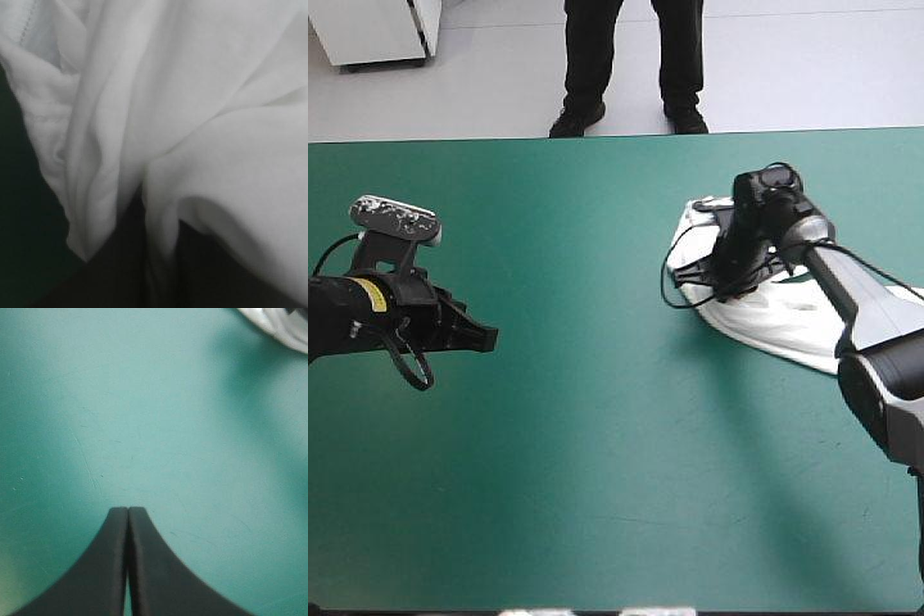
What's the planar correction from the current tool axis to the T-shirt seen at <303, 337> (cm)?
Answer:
22.6 cm right, 5.7 cm up.
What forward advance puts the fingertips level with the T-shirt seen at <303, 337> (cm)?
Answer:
32.9 cm.
